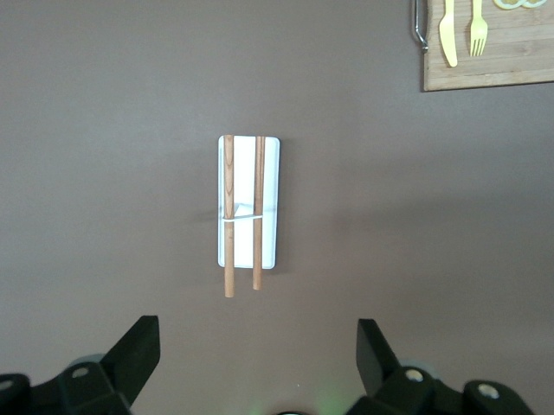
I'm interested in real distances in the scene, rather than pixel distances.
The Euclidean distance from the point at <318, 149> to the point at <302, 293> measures 27.5 centimetres.
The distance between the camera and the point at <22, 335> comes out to 66.9 centimetres.
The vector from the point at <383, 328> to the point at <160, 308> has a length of 44.1 centimetres.
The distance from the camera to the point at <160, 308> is 65.5 centimetres.
